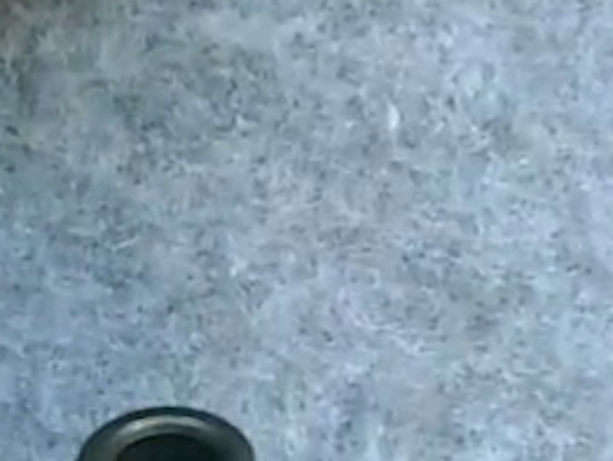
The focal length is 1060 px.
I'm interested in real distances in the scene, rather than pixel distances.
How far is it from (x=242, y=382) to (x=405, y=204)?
1.44 inches

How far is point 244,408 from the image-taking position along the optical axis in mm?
160

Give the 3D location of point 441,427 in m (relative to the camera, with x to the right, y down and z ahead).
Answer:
(0.020, 0.030, 0.160)

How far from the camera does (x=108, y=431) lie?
0.387ft

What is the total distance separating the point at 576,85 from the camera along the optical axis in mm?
162

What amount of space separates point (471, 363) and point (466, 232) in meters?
0.020

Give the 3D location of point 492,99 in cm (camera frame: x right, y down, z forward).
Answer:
(2.8, -1.9, 16.2)

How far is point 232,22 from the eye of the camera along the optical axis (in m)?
0.161

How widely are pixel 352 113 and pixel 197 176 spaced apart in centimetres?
2.5

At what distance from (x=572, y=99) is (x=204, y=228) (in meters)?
0.058

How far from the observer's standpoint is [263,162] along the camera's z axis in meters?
0.160

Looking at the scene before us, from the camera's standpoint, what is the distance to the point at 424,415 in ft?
0.526

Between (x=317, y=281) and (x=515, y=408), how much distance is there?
36mm

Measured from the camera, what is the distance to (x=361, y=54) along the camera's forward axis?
0.530 ft

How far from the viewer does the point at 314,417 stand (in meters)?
0.160

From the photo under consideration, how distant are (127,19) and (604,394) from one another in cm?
9.1

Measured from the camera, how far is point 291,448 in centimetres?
16.0

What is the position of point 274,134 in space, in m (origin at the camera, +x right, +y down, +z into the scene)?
(-0.005, -0.014, 0.161)
